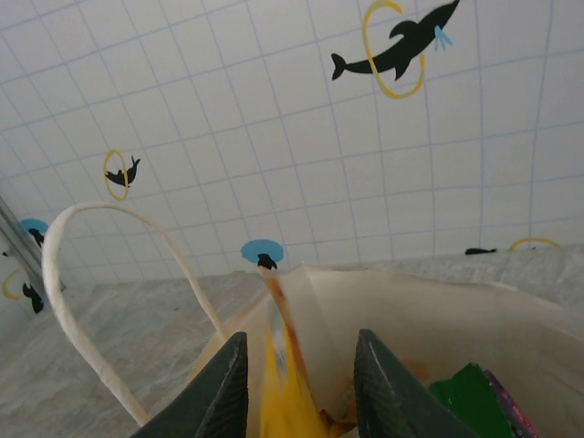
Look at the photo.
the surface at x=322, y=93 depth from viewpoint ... 53 cm.
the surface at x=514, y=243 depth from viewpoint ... 59 cm.
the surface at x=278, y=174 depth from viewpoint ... 61 cm.
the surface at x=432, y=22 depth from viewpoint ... 46 cm.
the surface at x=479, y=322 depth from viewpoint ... 18 cm.
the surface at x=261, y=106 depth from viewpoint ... 56 cm.
